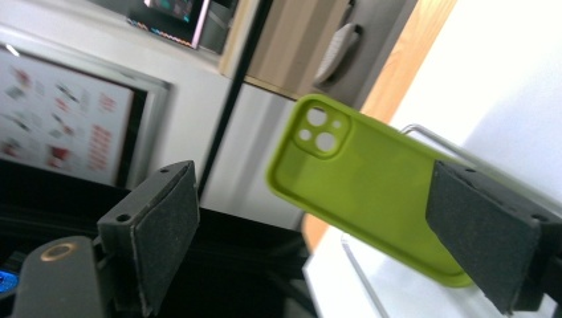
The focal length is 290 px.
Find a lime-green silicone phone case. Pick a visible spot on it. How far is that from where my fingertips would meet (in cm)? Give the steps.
Where the fingertips would meet: pixel (306, 177), depth: about 11.4 cm
Lime-green silicone phone case: pixel (350, 171), depth: about 19.6 cm
Forward = object depth - fingertip depth = 19.6 - 11.4 = 8.2 cm
Right of the fingertips: about 3.7 cm
Down from the fingertips: about 0.1 cm
Total distance = sqrt(forward^2 + right^2 + down^2) = sqrt(8.2^2 + 3.7^2 + 0.1^2) = 9.0 cm
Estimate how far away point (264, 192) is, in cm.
152.9
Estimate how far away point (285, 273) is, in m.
1.344
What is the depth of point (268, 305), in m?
1.262
